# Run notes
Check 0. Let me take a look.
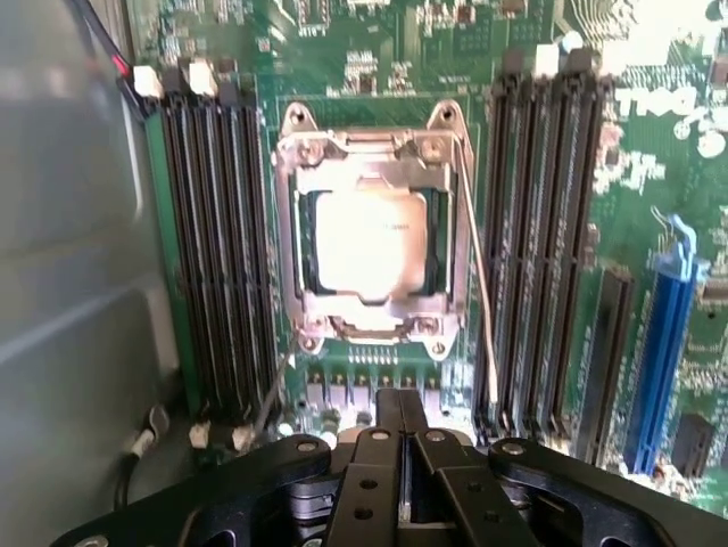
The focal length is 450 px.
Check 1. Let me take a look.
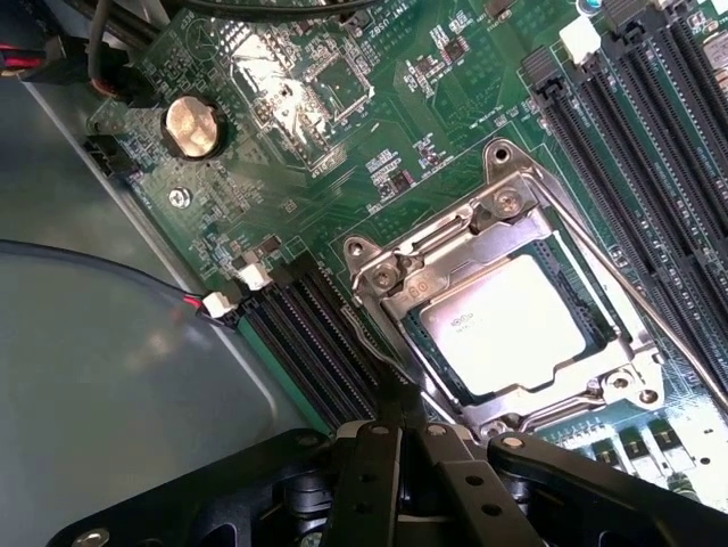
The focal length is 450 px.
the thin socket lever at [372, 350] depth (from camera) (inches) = 6.6
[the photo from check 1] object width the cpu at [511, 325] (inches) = 1.7
